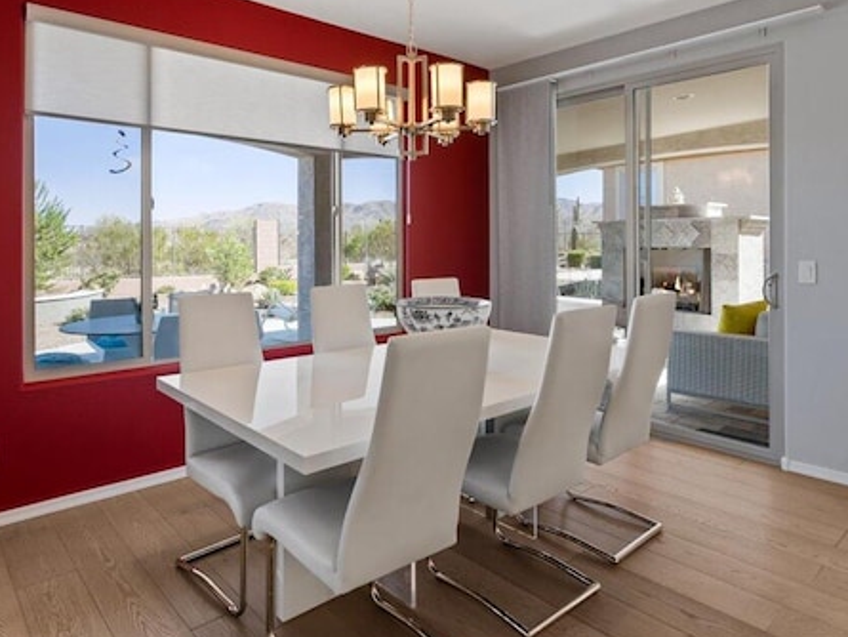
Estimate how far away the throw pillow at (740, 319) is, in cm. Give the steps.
Endpoints: (720, 310), (767, 309)
Real span ≈ 28.3 cm
Apparent span = √((767 - 720)² + (310 - 309)²) = 47 px
Focal length ≈ 600 px
Depth = focal length · real span / apparent span = 600 · 28.3 / 47 = 361.3 cm
